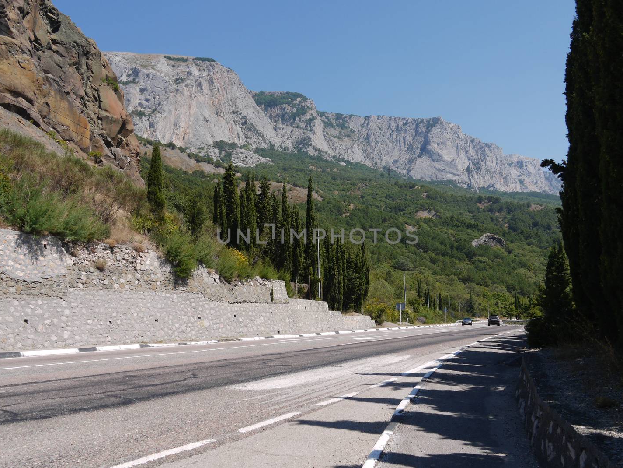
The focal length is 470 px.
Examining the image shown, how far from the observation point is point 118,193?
2386 centimetres

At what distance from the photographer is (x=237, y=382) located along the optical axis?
364 inches

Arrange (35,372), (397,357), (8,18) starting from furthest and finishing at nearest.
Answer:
(8,18) > (397,357) > (35,372)

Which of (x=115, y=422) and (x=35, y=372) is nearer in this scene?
(x=115, y=422)

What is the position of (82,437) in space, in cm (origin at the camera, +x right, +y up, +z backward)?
(-247, -220, -515)

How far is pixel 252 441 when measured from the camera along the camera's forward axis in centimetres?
544

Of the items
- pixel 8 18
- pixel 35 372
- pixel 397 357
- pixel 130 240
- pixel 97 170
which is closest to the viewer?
pixel 35 372

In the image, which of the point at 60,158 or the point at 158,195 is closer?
the point at 60,158

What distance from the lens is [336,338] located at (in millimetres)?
26612

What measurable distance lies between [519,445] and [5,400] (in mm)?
7014

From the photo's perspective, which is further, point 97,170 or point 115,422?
point 97,170

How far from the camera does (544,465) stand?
4863 mm

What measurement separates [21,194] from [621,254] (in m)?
17.9

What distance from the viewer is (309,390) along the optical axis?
8.89m

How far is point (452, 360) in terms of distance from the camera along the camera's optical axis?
15759 mm

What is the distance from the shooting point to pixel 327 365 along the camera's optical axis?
41.7ft

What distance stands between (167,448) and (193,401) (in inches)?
96.3

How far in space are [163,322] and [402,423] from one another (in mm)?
16391

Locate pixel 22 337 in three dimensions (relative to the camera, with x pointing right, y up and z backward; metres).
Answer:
(-9.22, -3.30, -15.25)

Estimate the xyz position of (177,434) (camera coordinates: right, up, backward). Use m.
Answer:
(-1.54, -2.30, -5.47)

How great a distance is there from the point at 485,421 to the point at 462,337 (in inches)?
984

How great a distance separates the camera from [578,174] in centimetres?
991

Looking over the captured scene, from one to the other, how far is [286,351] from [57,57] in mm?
34239
